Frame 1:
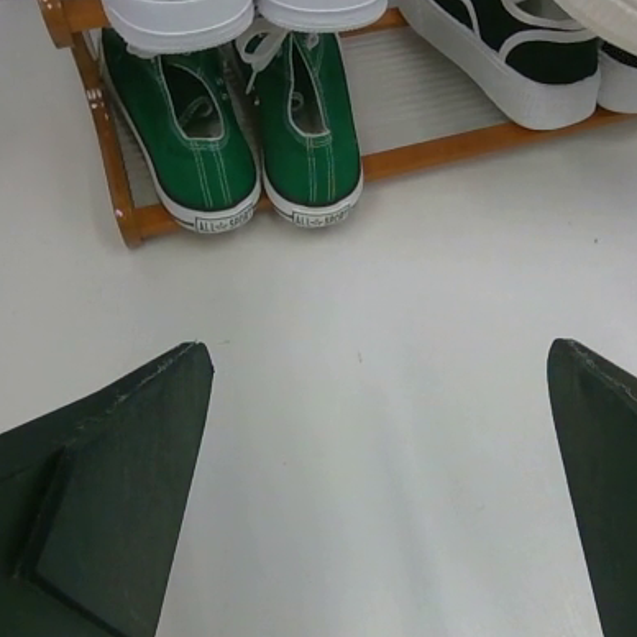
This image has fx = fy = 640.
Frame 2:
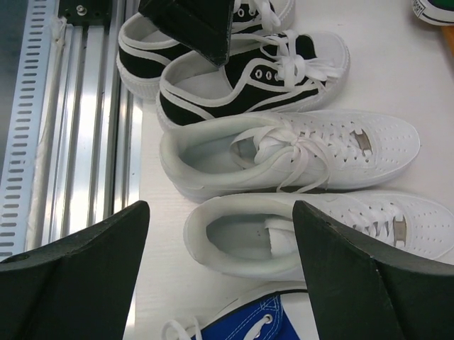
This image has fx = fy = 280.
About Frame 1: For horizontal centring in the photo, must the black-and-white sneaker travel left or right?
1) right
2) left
2)
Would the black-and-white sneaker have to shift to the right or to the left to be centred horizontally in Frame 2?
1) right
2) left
1)
